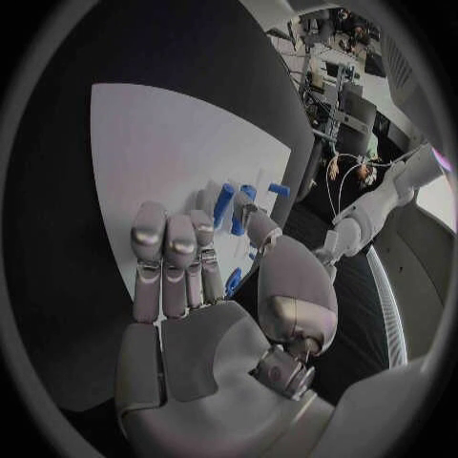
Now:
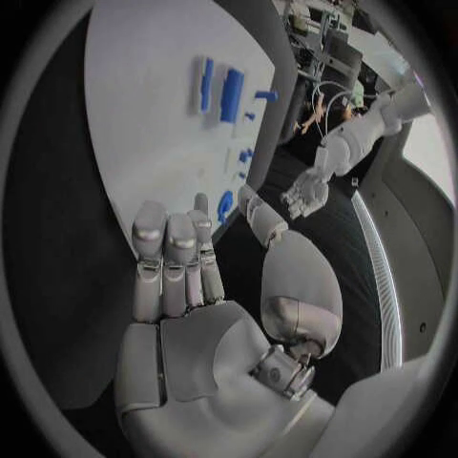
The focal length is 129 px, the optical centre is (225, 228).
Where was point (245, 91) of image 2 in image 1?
[259, 188]
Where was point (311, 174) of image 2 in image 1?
[321, 253]
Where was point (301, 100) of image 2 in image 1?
[317, 157]
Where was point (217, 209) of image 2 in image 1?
[225, 284]
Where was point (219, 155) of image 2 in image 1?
[230, 247]
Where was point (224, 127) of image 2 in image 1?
hidden
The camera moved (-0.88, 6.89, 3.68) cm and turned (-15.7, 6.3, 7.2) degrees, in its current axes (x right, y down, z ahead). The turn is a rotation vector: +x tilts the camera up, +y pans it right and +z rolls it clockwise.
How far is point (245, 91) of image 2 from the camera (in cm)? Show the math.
Same point in image 1: (259, 188)
Lens distortion: too large to triangulate
Depth by eye ≈ 18.0 cm
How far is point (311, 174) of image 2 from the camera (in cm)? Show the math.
Same point in image 1: (321, 253)
Lens distortion: too large to triangulate
Depth by eye ≈ 34.6 cm
